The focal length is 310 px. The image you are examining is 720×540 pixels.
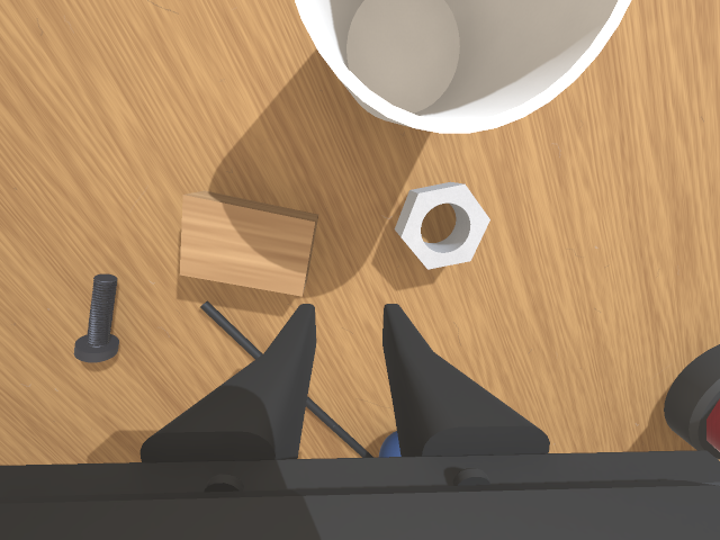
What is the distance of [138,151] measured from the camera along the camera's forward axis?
0.151 metres

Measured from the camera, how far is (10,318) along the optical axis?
0.175 meters

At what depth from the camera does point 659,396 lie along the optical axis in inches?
8.65

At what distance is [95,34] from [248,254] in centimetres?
11.5

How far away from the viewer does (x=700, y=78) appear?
0.154 m

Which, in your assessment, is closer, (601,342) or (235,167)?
(235,167)

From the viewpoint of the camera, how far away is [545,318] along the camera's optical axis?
0.194 m

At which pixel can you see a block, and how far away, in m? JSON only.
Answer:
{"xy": [246, 242], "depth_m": 0.145}

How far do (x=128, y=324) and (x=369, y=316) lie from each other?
141mm

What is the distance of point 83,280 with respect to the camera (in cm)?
17.1

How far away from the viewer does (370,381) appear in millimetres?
202

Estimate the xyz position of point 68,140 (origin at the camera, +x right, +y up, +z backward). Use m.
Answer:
(-0.140, 0.062, -0.148)

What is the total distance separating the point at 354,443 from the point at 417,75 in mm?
223

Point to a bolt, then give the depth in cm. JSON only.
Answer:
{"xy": [99, 323], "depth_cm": 16.5}

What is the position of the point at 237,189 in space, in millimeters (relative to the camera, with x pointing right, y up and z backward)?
(-63, 41, -160)

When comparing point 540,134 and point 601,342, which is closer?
point 540,134

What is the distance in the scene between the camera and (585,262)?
183 mm

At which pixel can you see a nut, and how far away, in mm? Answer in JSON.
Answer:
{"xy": [460, 234], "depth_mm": 162}

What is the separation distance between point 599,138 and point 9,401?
1.230ft

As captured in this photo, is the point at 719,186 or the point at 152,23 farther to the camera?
the point at 719,186

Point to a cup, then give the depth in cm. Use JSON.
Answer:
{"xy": [458, 55], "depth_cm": 14.2}
